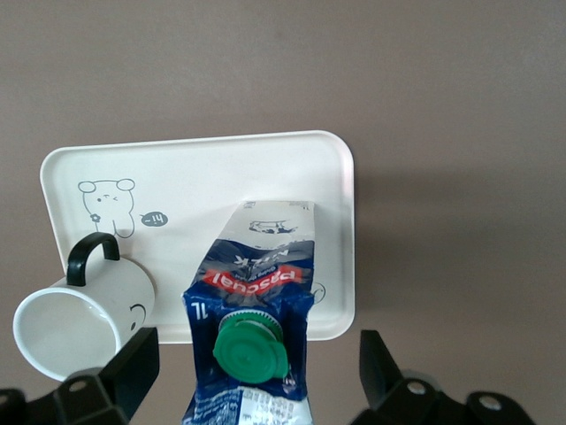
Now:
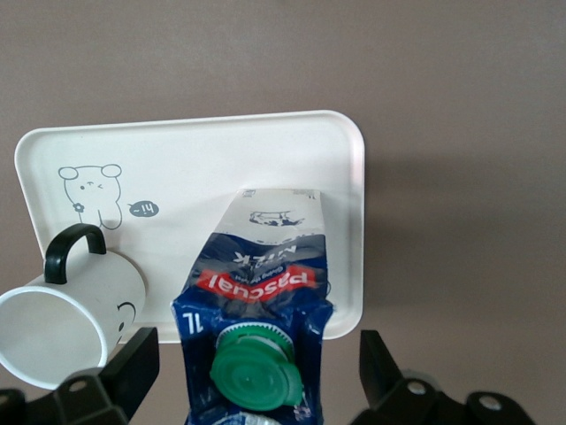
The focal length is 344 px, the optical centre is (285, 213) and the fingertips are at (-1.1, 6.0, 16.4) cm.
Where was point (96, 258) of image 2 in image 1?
[111, 263]
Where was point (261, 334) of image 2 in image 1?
[255, 319]
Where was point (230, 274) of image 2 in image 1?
[231, 273]
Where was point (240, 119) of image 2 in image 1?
[242, 139]
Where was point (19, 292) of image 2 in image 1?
[44, 293]
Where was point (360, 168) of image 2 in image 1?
[350, 182]
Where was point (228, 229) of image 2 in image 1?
[230, 236]
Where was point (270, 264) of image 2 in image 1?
[265, 265]
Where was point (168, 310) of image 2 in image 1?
[175, 310]
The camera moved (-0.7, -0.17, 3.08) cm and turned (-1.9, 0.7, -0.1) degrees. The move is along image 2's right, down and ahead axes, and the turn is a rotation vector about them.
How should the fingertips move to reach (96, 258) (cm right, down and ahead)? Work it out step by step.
Same point in image 1: (111, 263)
Lens distortion: small
Corrected for the turn = (111, 263) rotated by (1.9, -0.7, 0.1) degrees = (106, 251)
Shift in x = 106 - 96 = 10 px
Pixels from centre = 106 - 285 = -179 px
Depth = (focal length * move right - pixels from centre * move ahead) / shift = (344 * (-0.7) - (-179) * 3.08) / 10 = (-240.8 - (-551.32)) / 10 = 310.52 / 10 = 31.1 cm
Right of the camera ~ -17.3 cm
Down from the camera ~ 4.0 cm
From the fingertips = (right, down, depth) - fingertips = (-17.3, 4.0, 31.1) - (-1.1, 6.0, 16.4) = (-16.2, -2.0, 14.7) cm
Would the fingertips close on that exact spot? no
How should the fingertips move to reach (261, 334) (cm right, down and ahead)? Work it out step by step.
Same point in image 1: (255, 319)
Lens distortion: small
Corrected for the turn = (255, 319) rotated by (1.9, -0.7, 0.1) degrees = (251, 307)
Shift in y = 307 - 334 = -27 px
Pixels from centre = 307 - 213 = 94 px
Depth = (focal length * move down - pixels from centre * move ahead) / shift = (344 * (-0.17) - 94 * 3.08) / (-27) = (-58.48 - 289.52) / (-27) = -348 / (-27) = 12.9 cm
Right of the camera = (x - centre x) * depth / focal length = (261 - 285) * 12.9 / 344 = -0.9 cm
Down from the camera = (y - centre y) * depth / focal length = (334 - 213) * 12.9 / 344 = 4.5 cm
From the fingertips = (right, down, depth) - fingertips = (-0.9, 4.5, 12.9) - (-1.1, 6.0, 16.4) = (0.2, -1.5, -3.5) cm
Would the fingertips close on that exact spot? no
